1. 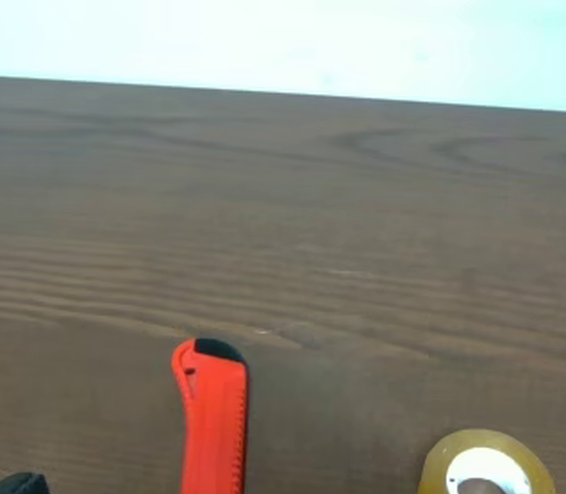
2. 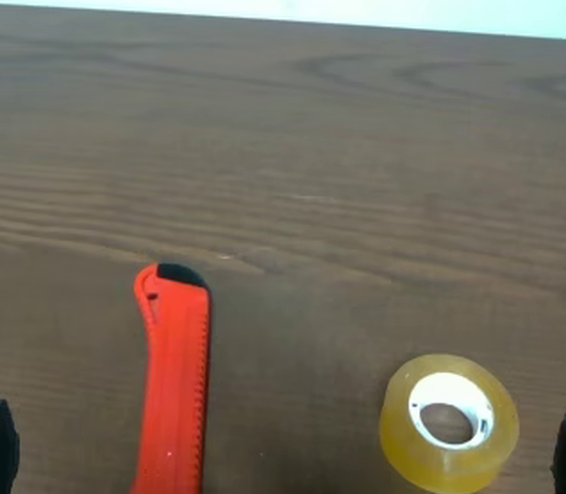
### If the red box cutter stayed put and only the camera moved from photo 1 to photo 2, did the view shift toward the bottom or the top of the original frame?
The bottom.

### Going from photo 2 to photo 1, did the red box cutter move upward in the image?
No.

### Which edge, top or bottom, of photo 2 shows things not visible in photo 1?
Bottom.

